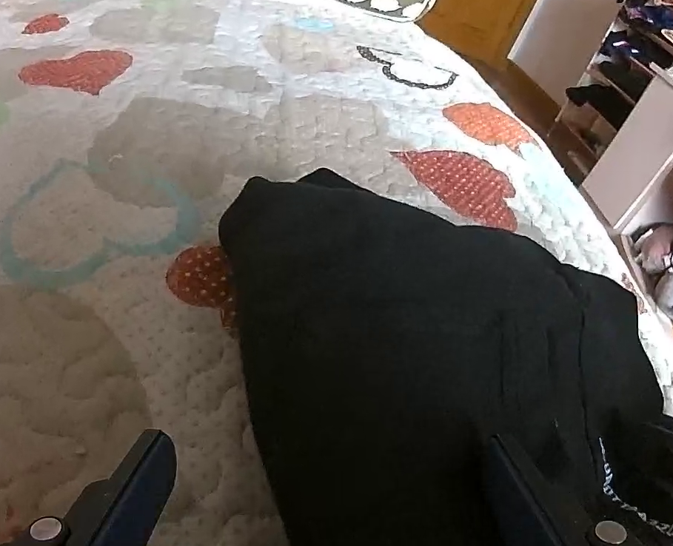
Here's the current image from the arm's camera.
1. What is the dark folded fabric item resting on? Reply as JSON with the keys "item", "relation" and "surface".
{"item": "black garment", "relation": "on", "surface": "quilted bedspread"}
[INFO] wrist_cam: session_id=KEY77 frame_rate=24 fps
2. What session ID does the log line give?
KEY77
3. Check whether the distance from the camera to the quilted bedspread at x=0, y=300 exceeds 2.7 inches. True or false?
true
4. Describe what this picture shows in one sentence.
A gripper's two dark fingers reach over a bed with a heart-patterned quilted cover, where a black garment is lying, with shelves in the background.
